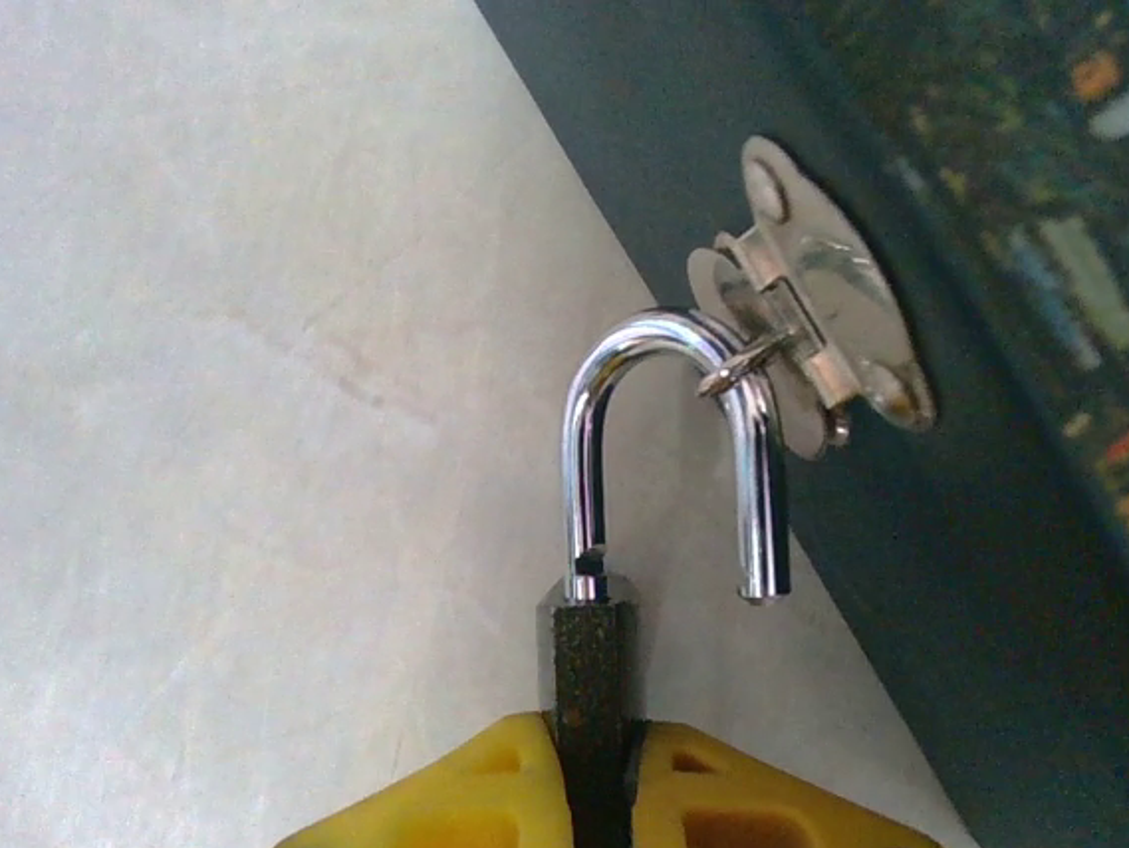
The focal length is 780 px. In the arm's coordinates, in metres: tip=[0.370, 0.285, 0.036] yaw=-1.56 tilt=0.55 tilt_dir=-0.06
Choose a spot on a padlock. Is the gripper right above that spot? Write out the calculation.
Padlock: pixel (592, 676)
Where the gripper would land: (596, 734)
Error right in the image ≈ -0.002 m
Error up in the image ≈ 0.013 m
Image right, in the arm's axes = (cos(yaw), sin(yaw)) = (cos(-1.56), sin(-1.56)) = (0.011, -1.000)
Image up, in the arm's axes = (-sin(yaw), cos(yaw)) = (1.000, 0.011)
Move = error right · image right + error up · image up = -0.002 · (0.011, -1.000) + 0.013 · (1.000, 0.011) = (0.013, 0.002) m
Goal = tip + move = (0.370, 0.285) + (0.013, 0.002) = (0.383, 0.287) m
Distance to move = √(0.013² + 0.002²) = 0.013 m
Lined up (within 0.02 m)? 0.013 < 0.02, so yes
